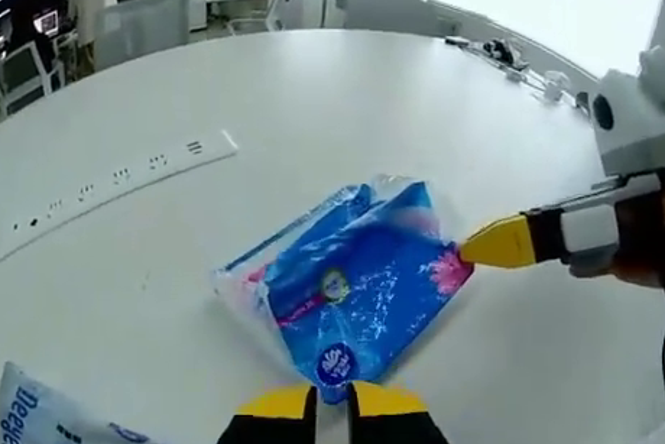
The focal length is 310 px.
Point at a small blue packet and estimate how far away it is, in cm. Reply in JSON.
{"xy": [366, 271], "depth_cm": 16.2}
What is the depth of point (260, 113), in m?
0.34
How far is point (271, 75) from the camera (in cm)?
43.7
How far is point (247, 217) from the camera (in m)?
0.23
